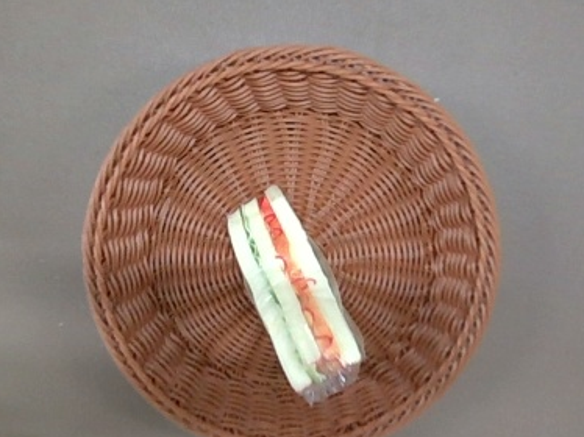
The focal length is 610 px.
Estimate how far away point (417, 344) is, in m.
0.47
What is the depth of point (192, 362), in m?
0.48
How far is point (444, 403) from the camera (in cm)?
51.1
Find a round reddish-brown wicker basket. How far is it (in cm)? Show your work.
Location: (420, 156)
Edge pixels: (83, 251), (497, 251)
Apparent span = 497 − 83 = 414 px
True span ≈ 29.0 cm
Distance from the camera = focal length × true span ÷ apparent span = 610 × 29.0 ÷ 414 = 42.7 cm
